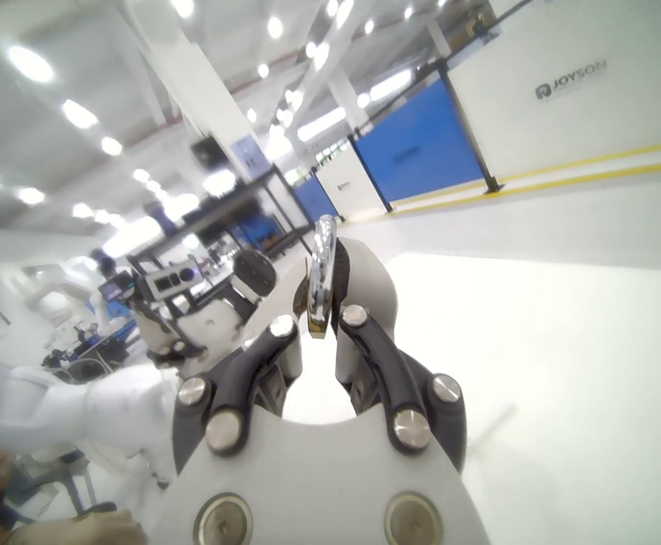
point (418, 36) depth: 500 centimetres
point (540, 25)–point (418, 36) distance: 512 centimetres
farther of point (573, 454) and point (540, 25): point (540, 25)
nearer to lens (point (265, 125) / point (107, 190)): point (107, 190)
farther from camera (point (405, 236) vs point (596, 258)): point (405, 236)
